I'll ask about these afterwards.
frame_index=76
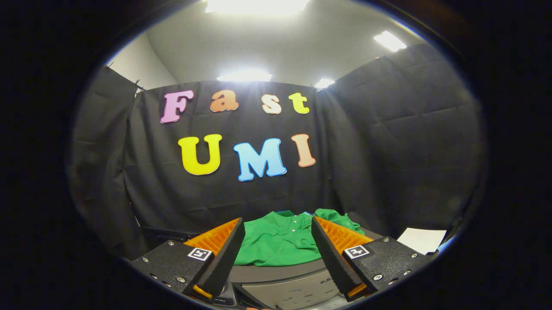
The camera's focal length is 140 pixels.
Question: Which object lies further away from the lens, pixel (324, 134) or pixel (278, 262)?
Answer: Pixel (324, 134)

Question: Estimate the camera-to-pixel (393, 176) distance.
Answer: 0.663 m

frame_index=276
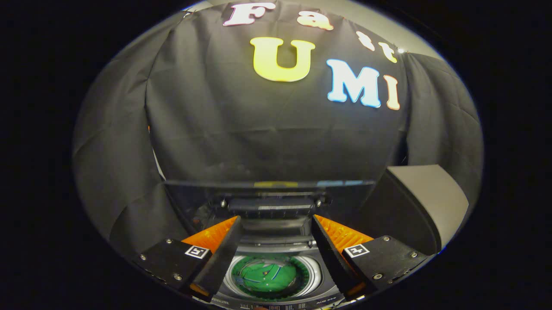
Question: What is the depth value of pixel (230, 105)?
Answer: 0.553 m

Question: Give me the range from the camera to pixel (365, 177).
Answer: 0.899 m

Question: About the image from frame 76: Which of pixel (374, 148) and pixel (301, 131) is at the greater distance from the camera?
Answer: Pixel (301, 131)

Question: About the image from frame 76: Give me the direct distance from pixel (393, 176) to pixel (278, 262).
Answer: 0.850 m

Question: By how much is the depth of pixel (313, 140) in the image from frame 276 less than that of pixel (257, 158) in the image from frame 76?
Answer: 0.268 m

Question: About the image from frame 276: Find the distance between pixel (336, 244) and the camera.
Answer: 0.084 m

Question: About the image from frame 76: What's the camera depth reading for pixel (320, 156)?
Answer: 1.124 m

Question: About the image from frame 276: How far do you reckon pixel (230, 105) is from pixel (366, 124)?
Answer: 0.761 m

